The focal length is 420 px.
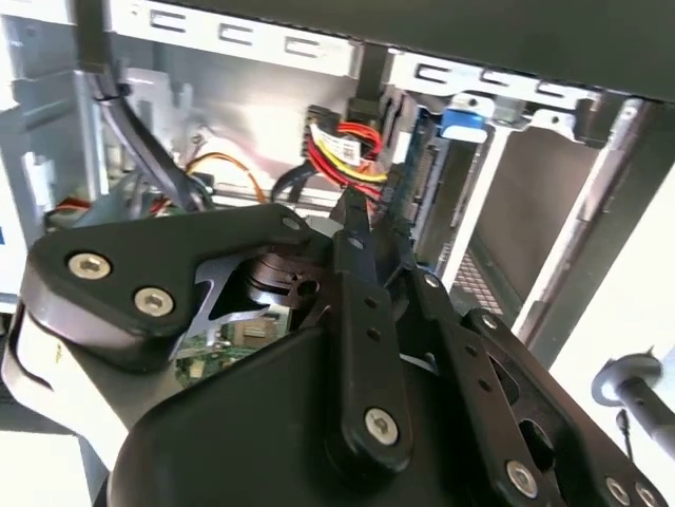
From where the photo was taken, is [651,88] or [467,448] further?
[651,88]

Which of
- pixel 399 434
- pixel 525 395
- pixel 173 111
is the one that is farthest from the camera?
pixel 173 111

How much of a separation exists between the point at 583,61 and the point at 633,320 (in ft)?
1.286

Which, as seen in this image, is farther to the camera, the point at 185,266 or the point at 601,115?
the point at 601,115

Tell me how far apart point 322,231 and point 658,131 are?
136 millimetres

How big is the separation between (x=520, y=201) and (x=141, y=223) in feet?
0.783

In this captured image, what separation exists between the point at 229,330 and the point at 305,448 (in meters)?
0.352

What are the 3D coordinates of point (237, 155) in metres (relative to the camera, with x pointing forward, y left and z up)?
(0.330, 0.077, 0.075)

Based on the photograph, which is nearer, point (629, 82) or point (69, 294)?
point (69, 294)

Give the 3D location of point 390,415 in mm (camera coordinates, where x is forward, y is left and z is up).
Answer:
(66, -9, -26)

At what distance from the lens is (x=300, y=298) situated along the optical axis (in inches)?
4.43

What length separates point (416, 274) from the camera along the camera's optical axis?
0.412ft

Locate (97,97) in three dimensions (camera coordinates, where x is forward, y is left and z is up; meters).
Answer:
(0.176, 0.101, 0.065)

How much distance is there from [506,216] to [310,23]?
197 mm

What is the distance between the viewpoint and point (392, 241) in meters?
0.140

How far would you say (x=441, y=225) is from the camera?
0.196 metres

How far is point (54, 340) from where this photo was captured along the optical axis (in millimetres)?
69

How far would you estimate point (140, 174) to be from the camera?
24.3 centimetres

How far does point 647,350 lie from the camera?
45.8 centimetres

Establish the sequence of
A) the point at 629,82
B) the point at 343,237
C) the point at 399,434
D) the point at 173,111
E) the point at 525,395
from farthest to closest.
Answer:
the point at 173,111 → the point at 629,82 → the point at 343,237 → the point at 525,395 → the point at 399,434

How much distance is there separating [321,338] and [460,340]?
0.109 ft

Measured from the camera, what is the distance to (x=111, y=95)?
0.581ft

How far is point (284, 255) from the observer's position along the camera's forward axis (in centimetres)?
10.7
